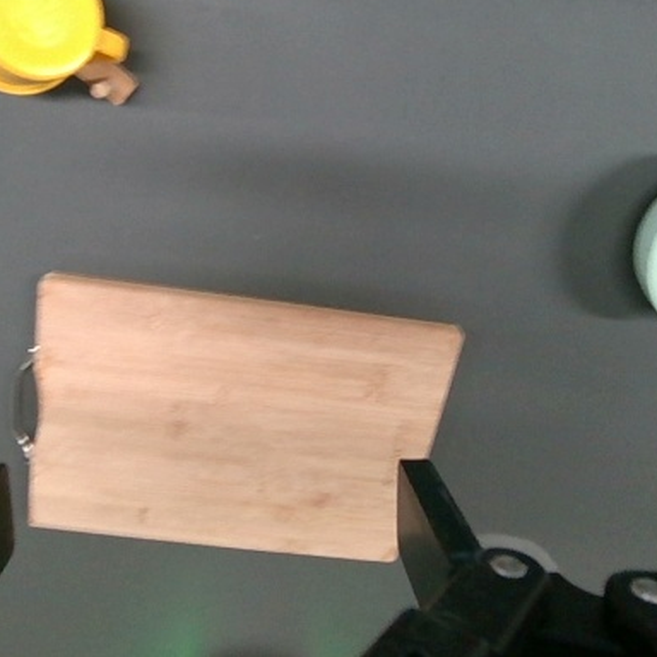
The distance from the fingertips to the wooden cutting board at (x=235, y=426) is forty centimetres.
